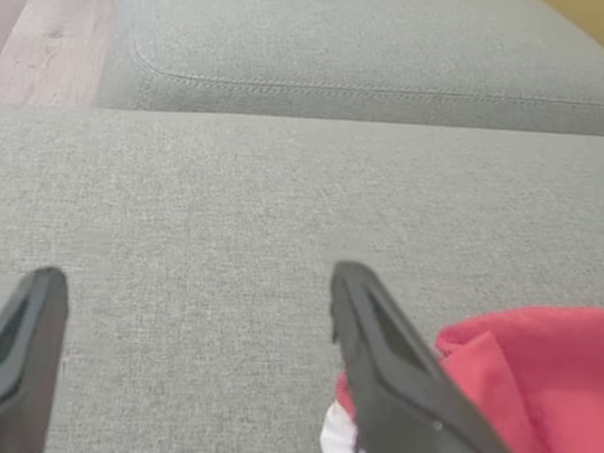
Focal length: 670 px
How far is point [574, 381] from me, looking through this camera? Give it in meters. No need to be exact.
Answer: 0.21 meters
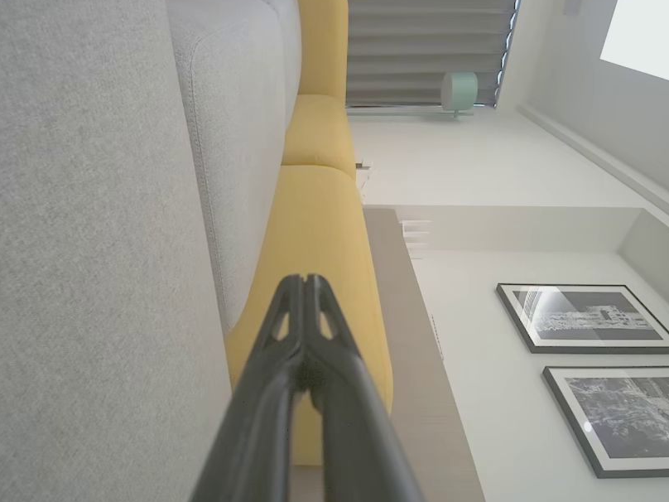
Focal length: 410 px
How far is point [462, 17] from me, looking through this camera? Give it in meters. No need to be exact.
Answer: 3.37 meters
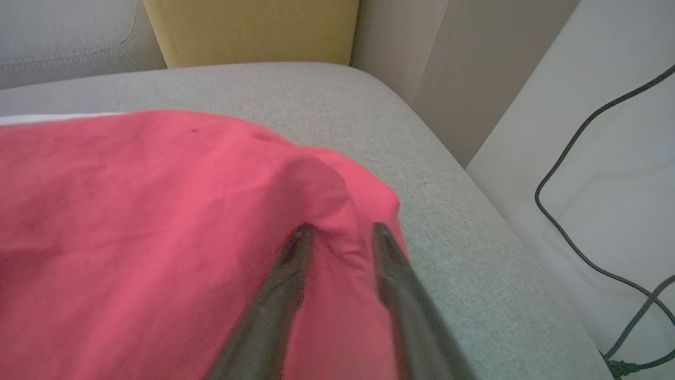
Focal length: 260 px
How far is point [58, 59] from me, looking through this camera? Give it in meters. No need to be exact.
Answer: 0.34 meters
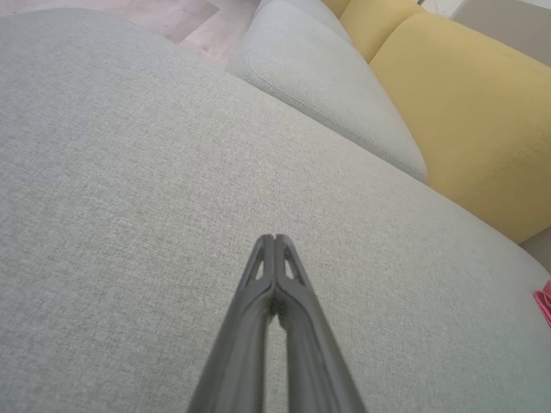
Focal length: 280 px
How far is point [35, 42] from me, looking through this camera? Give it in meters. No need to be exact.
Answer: 0.25 meters
